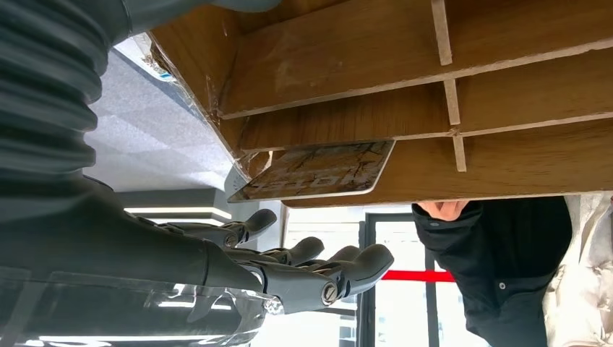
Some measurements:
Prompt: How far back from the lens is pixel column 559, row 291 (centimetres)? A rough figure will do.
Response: ~65 cm

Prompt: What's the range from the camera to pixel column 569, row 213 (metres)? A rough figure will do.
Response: ~0.64 m

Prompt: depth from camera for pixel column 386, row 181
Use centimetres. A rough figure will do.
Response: ~16 cm

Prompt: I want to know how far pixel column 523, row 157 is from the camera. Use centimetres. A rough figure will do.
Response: ~14 cm

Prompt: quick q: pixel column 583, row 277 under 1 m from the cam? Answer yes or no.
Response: Yes

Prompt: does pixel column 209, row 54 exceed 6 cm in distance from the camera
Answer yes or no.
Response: Yes

